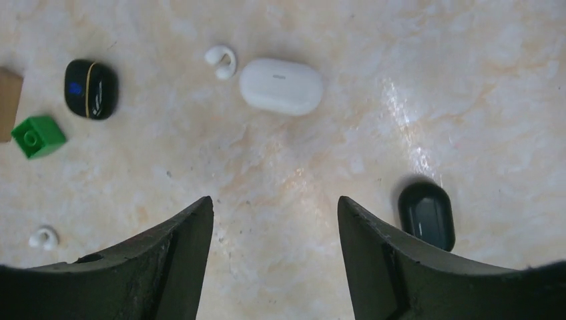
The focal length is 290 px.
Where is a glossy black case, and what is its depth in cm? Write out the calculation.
Pixel: (92, 89)
Endpoints: (91, 61), (91, 119)
Size in the image = 119 - 61 = 58 px
Real size ≈ 5.1 cm
Depth = focal length * real size / size in the image = 290 * 5.1 / 58 = 25.5 cm
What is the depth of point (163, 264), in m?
0.084
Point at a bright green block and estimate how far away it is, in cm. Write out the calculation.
Pixel: (38, 136)
Endpoints: (20, 148), (56, 123)
Size in the image = sqrt((56 - 20)^2 + (148 - 123)^2) = 44 px
Real size ≈ 4.1 cm
Depth = focal length * real size / size in the image = 290 * 4.1 / 44 = 27.0 cm
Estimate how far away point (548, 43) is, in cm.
20.6
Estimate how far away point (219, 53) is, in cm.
23.9
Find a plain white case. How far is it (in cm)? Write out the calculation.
Pixel: (281, 87)
Endpoints: (239, 78), (322, 94)
Size in the image = sqrt((322 - 239)^2 + (94 - 78)^2) = 85 px
Real size ≈ 6.7 cm
Depth = focal length * real size / size in the image = 290 * 6.7 / 85 = 22.9 cm
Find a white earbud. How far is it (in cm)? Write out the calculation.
Pixel: (221, 61)
Endpoints: (213, 47), (232, 75)
Size in the image = sqrt((232 - 213)^2 + (75 - 47)^2) = 34 px
Real size ≈ 2.7 cm
Depth = focal length * real size / size in the image = 290 * 2.7 / 34 = 23.0 cm
